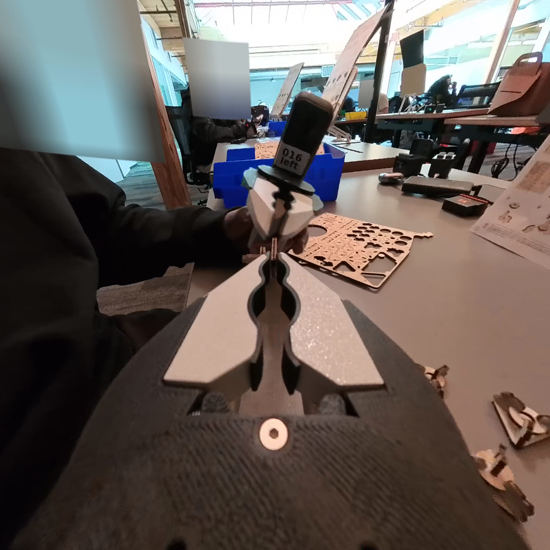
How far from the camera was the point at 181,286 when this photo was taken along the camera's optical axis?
1.520m

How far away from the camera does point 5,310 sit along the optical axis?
0.176 meters

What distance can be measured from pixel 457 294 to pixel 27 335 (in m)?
0.407

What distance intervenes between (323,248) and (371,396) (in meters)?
0.306

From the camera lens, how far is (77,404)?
7.83 inches

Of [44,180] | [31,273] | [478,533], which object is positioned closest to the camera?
[478,533]

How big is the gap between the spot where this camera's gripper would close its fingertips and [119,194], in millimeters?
377

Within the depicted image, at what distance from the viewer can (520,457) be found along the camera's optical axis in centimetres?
14.0

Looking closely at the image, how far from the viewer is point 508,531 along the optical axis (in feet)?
0.135

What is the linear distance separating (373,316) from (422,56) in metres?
2.882

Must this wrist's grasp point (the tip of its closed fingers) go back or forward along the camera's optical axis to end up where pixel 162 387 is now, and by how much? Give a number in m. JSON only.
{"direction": "back", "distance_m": 0.090}

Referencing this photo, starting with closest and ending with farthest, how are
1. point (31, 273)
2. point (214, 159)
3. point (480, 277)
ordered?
point (31, 273), point (480, 277), point (214, 159)

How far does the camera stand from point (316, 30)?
484.2 centimetres

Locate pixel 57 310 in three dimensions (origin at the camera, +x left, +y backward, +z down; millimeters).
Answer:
(193, -205, 31)

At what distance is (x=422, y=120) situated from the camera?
214.3cm

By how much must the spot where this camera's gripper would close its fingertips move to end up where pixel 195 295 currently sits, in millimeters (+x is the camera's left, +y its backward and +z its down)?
(100, -138, 40)

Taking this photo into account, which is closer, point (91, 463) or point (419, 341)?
point (91, 463)

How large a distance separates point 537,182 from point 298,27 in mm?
6767

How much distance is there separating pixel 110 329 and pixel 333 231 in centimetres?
36.2

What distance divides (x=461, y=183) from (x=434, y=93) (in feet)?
9.727

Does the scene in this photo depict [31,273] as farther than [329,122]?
No

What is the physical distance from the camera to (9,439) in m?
0.157

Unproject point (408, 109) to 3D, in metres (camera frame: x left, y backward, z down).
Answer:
(-1.409, -2.438, -1.745)

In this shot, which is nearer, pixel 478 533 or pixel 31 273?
pixel 478 533

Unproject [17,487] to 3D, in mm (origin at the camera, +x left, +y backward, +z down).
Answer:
(174, -156, 144)

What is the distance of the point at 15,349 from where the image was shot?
0.171 metres

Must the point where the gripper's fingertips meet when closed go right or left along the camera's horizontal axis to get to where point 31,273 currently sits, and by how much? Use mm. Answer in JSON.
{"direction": "left", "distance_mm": 213}
